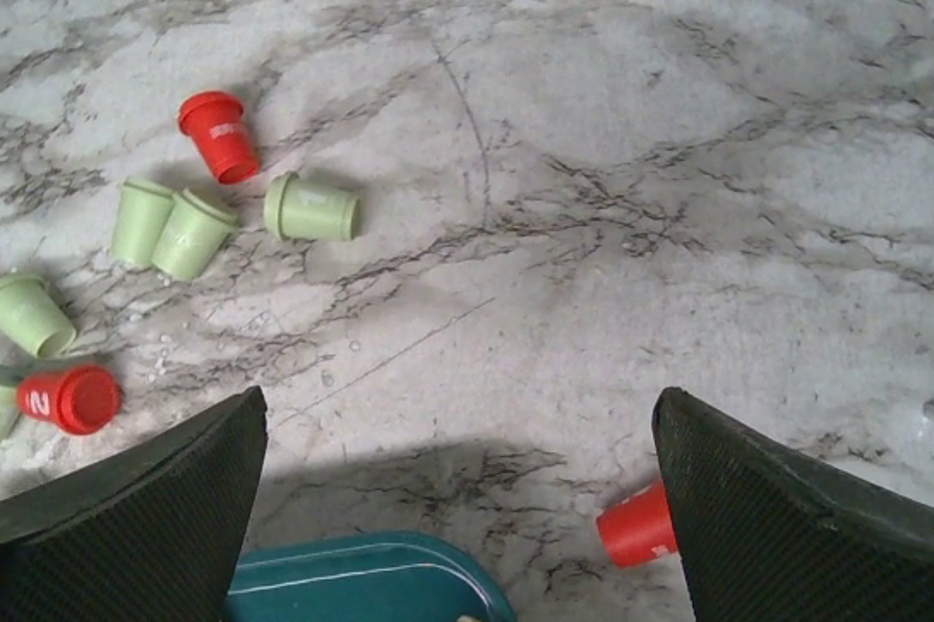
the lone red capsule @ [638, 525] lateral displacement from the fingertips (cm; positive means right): +8
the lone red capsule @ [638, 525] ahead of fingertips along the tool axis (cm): 3
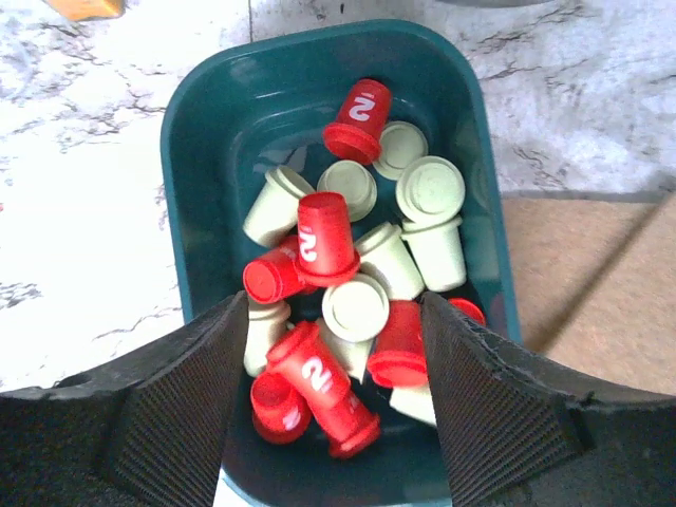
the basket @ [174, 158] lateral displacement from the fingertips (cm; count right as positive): -8
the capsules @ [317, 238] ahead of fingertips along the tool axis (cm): 6
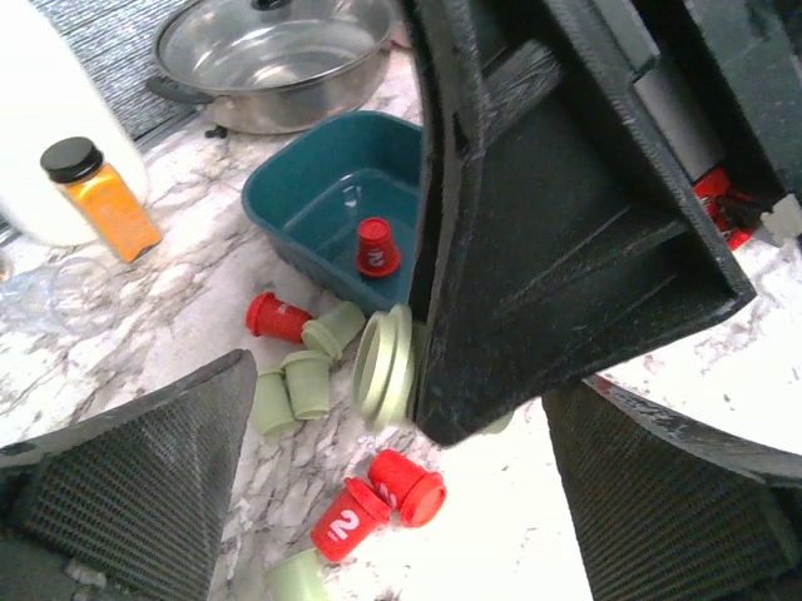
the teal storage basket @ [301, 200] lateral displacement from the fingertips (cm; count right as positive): -9
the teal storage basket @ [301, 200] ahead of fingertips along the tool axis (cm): 28
